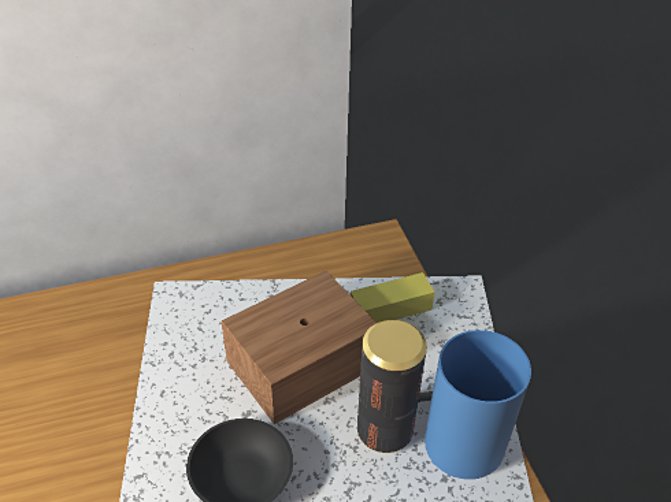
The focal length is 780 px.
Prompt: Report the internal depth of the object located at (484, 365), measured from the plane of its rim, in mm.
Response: 116 mm

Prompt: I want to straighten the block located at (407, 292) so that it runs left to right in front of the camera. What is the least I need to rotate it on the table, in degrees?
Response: 20 deg

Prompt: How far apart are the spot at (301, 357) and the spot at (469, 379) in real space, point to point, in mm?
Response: 154 mm

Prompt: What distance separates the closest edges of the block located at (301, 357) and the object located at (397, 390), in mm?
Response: 38 mm

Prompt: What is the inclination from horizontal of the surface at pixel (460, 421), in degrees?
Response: 90 deg

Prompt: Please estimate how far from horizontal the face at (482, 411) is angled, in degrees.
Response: 90 deg

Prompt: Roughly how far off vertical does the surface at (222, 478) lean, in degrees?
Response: 89 deg

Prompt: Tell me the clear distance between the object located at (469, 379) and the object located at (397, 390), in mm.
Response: 11 mm

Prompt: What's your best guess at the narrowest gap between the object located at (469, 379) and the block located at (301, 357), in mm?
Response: 81 mm

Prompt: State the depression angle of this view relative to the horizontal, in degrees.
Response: 44 deg

